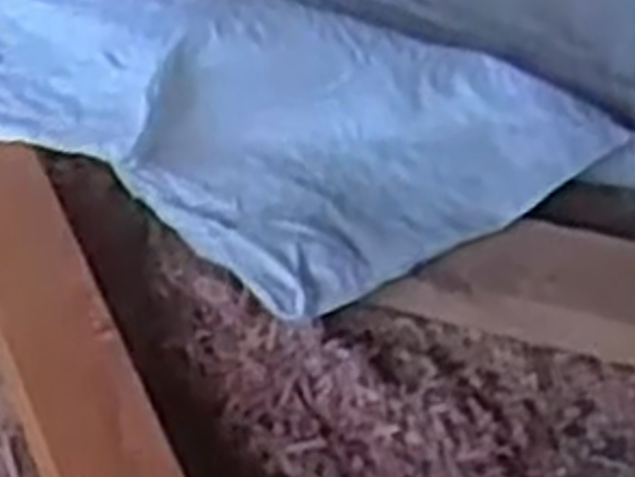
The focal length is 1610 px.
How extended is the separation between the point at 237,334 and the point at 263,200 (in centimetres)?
10.0

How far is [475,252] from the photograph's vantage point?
3.123 feet

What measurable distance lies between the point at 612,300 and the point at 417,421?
0.146 m

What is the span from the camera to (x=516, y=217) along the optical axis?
0.993 meters

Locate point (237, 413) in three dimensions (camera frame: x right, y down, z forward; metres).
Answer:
(-0.044, 0.095, 0.885)

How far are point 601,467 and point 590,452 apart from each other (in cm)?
1.2

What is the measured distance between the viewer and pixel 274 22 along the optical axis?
1005 mm

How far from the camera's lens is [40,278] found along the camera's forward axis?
0.887 m

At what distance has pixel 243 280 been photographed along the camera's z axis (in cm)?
93.5

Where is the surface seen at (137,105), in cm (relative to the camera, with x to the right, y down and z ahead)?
(-10.9, -8.1, 97.5)

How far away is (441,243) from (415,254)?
18 millimetres

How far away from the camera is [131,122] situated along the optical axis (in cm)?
97.2

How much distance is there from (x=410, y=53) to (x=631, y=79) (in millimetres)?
227

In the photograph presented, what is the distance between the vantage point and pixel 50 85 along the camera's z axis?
997mm

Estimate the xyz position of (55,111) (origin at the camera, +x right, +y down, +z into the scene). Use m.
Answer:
(-0.162, -0.078, 0.989)

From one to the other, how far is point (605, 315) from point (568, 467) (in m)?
0.107

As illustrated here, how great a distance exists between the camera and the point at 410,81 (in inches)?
40.93

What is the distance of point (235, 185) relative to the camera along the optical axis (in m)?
1.010
